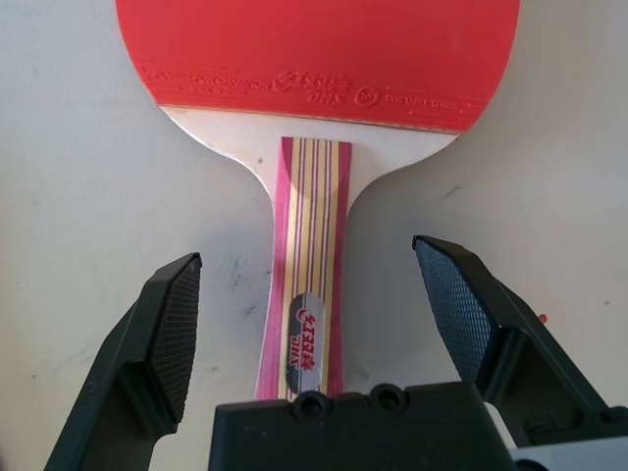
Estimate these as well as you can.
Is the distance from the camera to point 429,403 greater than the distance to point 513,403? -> no
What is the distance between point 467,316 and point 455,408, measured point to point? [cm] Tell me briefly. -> Straight line: 4 centimetres.
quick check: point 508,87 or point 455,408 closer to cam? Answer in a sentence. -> Point 455,408 is nearer.
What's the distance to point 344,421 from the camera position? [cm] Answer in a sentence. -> It's 6 centimetres away.
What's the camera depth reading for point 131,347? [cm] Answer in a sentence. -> Point 131,347 sits about 8 centimetres away.
